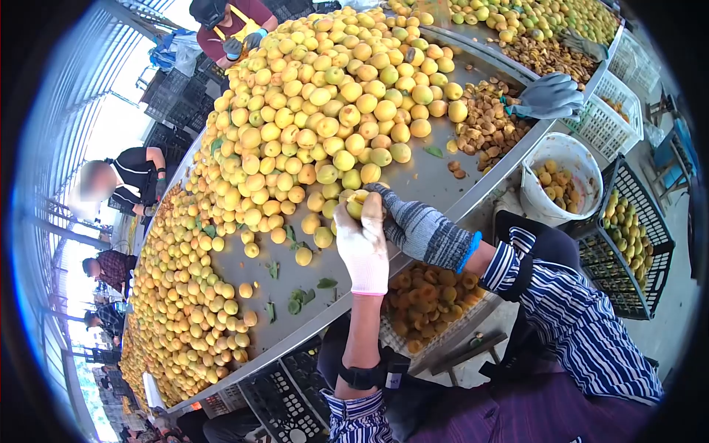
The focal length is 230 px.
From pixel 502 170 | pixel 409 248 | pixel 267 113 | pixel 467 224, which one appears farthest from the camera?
pixel 467 224

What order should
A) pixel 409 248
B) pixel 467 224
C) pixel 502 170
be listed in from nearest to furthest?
pixel 409 248, pixel 502 170, pixel 467 224

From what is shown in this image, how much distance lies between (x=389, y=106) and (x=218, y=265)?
67.7 centimetres

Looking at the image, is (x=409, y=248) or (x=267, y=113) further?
(x=267, y=113)

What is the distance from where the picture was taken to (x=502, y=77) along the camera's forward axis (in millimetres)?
397

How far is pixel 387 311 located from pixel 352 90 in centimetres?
65.2

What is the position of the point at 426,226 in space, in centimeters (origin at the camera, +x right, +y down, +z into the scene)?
(7.6, -0.2, 25.8)

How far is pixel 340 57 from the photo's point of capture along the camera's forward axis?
1.375ft

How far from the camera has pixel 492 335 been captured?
62.4cm

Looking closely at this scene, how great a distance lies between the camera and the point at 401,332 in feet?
2.210

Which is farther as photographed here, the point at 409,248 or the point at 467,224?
the point at 467,224

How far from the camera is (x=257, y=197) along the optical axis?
0.533m

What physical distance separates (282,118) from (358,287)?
0.407 m

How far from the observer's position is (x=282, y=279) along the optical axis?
1.702 ft

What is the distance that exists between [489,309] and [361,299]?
1.155 feet

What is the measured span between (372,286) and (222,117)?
586 mm

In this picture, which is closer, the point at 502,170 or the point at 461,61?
the point at 502,170

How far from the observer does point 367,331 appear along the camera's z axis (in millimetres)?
280

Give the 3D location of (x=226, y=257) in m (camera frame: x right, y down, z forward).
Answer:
(-0.425, 0.090, 0.627)

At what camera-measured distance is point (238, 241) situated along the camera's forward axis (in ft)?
2.003

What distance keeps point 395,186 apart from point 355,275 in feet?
0.787

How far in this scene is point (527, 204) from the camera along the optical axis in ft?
1.948

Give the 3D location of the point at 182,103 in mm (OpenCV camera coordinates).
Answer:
(-1688, -1186, 1397)
